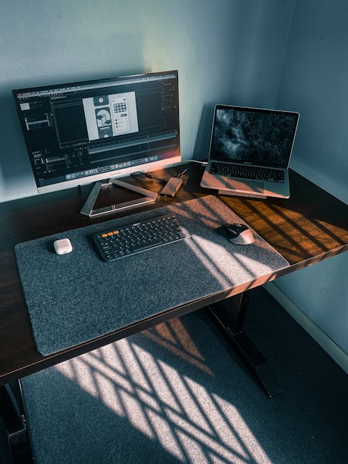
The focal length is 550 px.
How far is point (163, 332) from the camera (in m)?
2.15
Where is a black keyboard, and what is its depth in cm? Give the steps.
Pixel: (139, 236)
Edge pixels: (97, 247), (184, 227)
Apparent span = sqrt((184 - 97)**2 + (247 - 227)**2) = 89 px
True span ~ 26.8 cm
Distance from the camera = focal length * true span / apparent span = 550 * 26.8 / 89 = 165.6 cm
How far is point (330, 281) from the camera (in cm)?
200.9
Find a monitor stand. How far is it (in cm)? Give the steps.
Pixel: (115, 207)
Edge pixels: (83, 204), (155, 193)
Apparent span = sqrt((155 - 83)**2 + (204 - 193)**2) = 73 px
True span ~ 23.9 cm
Distance from the camera = focal length * true span / apparent span = 550 * 23.9 / 73 = 180.1 cm
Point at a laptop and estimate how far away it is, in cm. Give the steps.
Pixel: (250, 152)
Edge pixels: (230, 194), (271, 110)
Apparent span = sqrt((271 - 230)**2 + (194 - 110)**2) = 93 px
True span ~ 32.6 cm
Distance from the camera = focal length * true span / apparent span = 550 * 32.6 / 93 = 192.8 cm
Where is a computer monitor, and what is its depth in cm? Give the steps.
Pixel: (100, 131)
Edge pixels: (26, 145), (178, 117)
Apparent span = sqrt((178 - 26)**2 + (145 - 117)**2) = 155 px
True span ~ 47.7 cm
Distance from the camera = focal length * true span / apparent span = 550 * 47.7 / 155 = 169.3 cm
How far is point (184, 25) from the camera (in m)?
1.78
